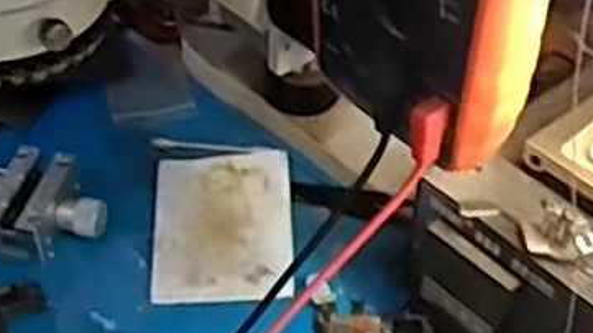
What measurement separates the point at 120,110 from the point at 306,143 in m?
0.117

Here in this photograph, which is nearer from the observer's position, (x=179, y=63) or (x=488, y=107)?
(x=488, y=107)

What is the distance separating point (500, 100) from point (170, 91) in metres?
0.291

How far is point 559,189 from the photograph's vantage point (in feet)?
1.404

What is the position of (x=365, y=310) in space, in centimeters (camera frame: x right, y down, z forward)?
(3.4, 7.2, 47.8)

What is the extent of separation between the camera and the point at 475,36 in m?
0.307

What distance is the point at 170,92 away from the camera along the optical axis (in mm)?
585

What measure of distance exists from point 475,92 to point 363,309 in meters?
0.183

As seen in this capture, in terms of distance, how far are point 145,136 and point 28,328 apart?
149 mm

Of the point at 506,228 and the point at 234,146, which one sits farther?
the point at 234,146

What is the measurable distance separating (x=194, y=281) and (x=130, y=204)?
67 mm

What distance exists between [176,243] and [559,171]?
0.199 metres

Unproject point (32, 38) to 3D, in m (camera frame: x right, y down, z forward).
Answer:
(-0.103, -0.050, 0.369)

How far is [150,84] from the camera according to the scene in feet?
1.943

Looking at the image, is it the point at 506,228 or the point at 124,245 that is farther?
the point at 124,245

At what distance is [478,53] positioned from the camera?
0.312 metres

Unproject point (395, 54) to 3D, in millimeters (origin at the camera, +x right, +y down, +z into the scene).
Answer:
(35, -39, 344)

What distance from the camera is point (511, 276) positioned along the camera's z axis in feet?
1.348

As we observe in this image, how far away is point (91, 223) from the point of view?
0.493m

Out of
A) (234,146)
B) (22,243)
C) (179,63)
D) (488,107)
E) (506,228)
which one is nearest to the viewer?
(488,107)

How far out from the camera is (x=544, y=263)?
1.276 feet

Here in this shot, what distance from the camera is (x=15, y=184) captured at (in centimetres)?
49.3

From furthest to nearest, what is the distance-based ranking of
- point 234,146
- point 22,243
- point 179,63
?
point 179,63, point 234,146, point 22,243
